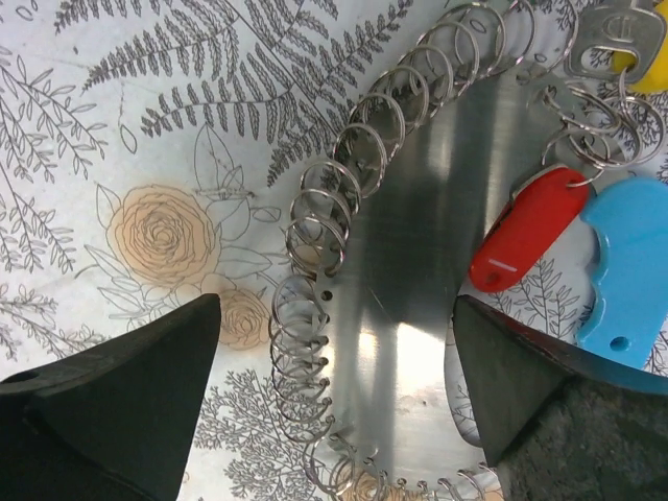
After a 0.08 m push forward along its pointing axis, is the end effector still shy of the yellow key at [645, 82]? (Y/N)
N

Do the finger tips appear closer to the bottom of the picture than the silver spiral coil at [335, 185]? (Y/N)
Y

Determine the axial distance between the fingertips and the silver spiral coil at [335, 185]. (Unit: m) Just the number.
0.025

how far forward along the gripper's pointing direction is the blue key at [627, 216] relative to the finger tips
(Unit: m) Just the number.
0.012

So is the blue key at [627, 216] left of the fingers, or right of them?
right

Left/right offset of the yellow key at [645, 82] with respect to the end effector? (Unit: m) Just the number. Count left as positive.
-0.093

